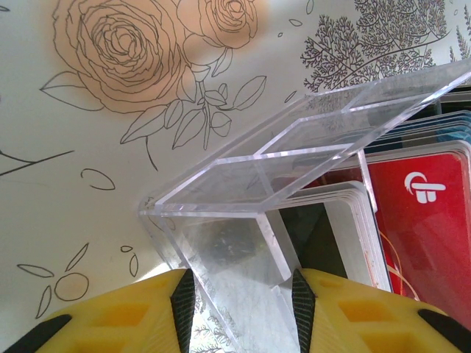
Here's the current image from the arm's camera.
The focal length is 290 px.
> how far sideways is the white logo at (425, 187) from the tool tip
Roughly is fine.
2 in to the right
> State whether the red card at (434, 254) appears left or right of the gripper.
right
